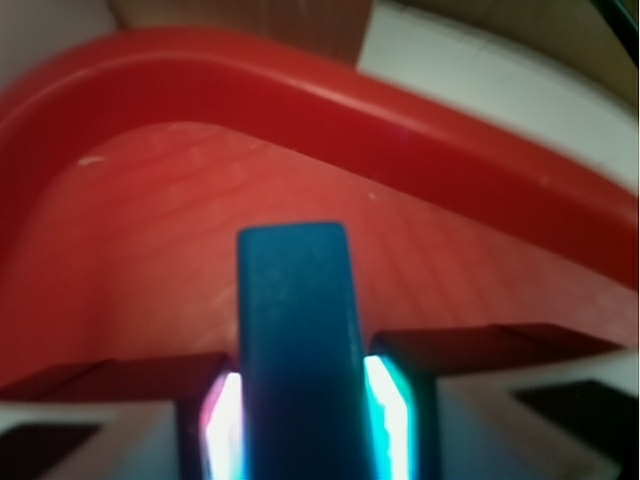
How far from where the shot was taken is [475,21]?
108mm

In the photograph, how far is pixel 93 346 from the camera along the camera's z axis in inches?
3.60

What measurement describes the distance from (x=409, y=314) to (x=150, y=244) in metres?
0.080

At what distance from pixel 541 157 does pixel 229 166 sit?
91mm

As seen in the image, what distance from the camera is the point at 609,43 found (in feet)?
0.303

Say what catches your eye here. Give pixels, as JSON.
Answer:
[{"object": "blue block", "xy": [298, 339]}]

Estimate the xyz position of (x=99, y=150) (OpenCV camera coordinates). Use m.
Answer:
(-0.068, -0.031, 0.105)

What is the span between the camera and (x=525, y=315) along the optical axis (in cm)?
9.6

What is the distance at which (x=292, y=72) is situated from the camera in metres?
0.091

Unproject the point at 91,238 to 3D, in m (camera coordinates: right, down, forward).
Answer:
(-0.065, -0.002, 0.098)

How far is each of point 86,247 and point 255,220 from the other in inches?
2.06

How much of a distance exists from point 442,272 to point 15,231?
130mm

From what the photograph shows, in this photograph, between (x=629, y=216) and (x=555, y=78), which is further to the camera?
(x=555, y=78)

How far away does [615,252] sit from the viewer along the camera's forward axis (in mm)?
90

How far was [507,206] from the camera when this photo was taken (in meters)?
0.094

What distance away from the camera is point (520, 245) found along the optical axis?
0.101m
